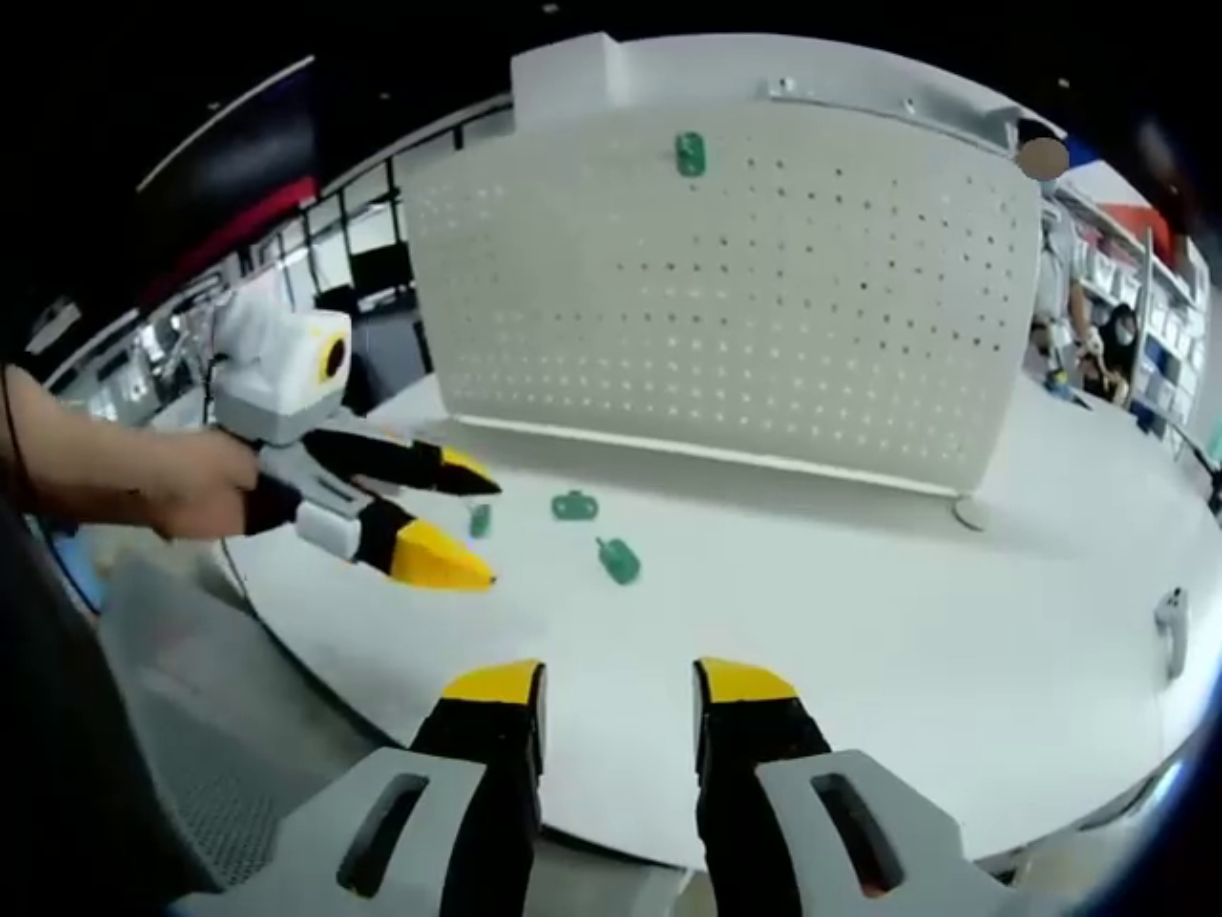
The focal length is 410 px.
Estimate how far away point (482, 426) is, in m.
0.55
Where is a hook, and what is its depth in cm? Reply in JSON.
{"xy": [617, 560], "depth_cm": 31.4}
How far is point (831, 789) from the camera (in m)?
0.05
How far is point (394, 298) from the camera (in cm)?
250.1
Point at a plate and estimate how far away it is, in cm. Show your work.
Location: (575, 507)
Endpoints: (550, 505), (598, 505)
Size in the image = 598 - 550 = 48 px
Actual size ≈ 4.4 cm
Distance from the camera = focal length × actual size / size in the image = 410 × 4.4 / 48 = 37.6 cm
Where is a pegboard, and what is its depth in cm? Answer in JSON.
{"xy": [726, 287], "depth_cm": 33.6}
